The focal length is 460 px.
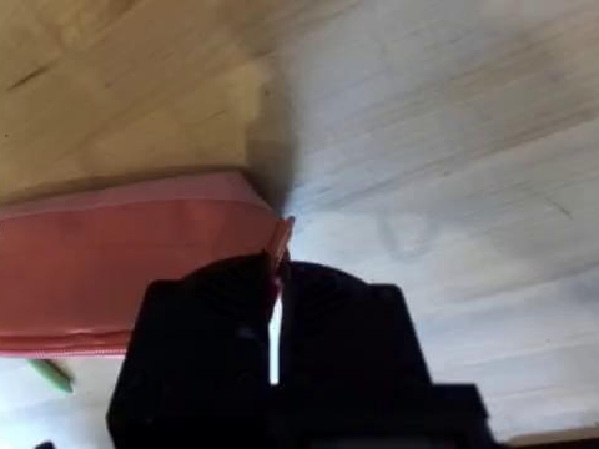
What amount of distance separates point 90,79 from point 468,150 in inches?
7.74

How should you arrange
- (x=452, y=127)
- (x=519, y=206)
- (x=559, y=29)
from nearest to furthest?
(x=559, y=29) < (x=452, y=127) < (x=519, y=206)

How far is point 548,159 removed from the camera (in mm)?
233

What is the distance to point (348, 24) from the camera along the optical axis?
0.665 ft

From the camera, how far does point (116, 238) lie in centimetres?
22.5

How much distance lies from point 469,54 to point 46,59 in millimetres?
206

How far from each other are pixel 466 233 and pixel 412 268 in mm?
39

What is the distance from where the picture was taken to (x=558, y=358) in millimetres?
320

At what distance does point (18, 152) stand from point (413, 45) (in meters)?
0.230

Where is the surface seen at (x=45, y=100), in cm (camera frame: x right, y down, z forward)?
(-13.9, -6.8, 24.0)

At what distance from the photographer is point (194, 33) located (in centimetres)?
21.0

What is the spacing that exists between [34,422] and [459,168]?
496mm

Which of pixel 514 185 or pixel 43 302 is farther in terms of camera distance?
pixel 514 185

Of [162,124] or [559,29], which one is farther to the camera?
[162,124]

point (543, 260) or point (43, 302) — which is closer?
point (43, 302)

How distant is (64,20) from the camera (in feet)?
0.698

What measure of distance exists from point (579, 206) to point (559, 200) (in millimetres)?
11

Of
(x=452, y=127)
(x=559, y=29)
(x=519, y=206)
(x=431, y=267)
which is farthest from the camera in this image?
(x=431, y=267)

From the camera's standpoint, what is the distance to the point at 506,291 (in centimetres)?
28.8

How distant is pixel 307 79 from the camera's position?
0.219m

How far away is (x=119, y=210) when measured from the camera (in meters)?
0.232

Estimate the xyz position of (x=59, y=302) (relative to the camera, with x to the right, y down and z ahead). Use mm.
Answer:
(-117, 38, 215)

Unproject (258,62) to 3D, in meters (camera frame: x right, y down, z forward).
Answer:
(-0.020, -0.077, 0.216)
